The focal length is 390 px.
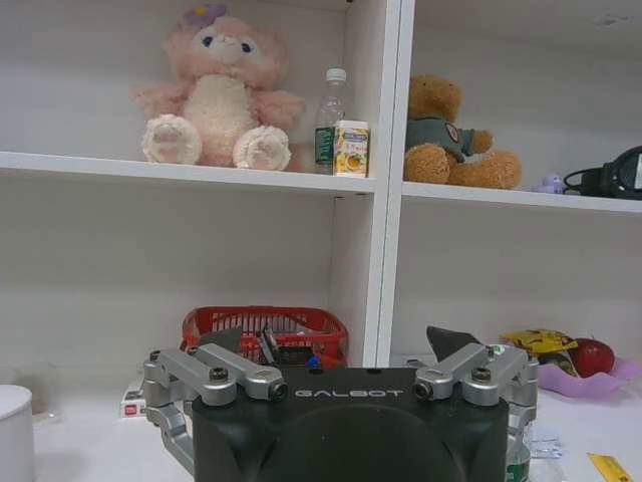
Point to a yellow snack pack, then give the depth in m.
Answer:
[539,342], 0.740 m

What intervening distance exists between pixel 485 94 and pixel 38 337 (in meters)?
0.957

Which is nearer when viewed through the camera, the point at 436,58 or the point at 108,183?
the point at 108,183

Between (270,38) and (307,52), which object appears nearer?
(270,38)

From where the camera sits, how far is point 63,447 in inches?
18.38

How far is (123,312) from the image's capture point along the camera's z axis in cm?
70.0

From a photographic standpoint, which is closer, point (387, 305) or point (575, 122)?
point (387, 305)

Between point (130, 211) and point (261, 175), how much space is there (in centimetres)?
32.5

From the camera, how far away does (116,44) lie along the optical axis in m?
0.659

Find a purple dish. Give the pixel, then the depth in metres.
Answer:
(590,387), 0.660 metres

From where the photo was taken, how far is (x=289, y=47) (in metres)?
0.712

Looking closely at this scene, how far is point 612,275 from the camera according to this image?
0.873 m

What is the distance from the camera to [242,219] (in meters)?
0.723

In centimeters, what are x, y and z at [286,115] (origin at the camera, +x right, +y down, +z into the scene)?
(-4.6, -19.8, 60.5)

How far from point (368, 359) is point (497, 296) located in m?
0.429

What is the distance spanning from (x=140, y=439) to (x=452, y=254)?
0.631 metres

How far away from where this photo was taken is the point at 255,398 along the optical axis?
118mm

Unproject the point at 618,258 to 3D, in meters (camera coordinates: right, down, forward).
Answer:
(0.679, 0.032, 0.871)

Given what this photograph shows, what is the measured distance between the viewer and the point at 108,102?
66.5cm
